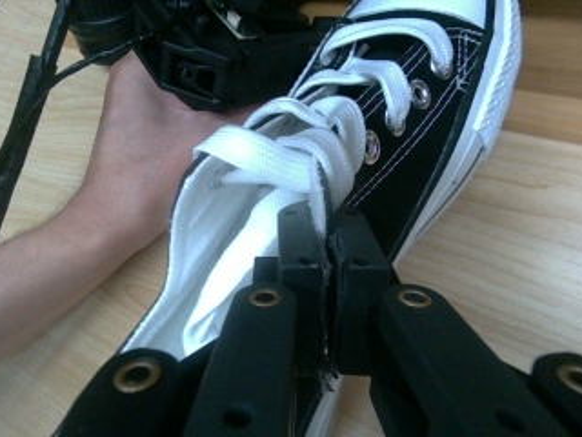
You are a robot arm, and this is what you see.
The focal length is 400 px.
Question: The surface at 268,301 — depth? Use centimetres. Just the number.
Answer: 7.4

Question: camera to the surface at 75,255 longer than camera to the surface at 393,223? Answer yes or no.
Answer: yes

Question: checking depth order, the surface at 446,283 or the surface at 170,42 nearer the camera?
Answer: surface at 170,42

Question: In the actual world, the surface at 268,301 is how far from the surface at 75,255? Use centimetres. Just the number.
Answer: 15.9

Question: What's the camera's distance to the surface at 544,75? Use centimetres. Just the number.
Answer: 22.1

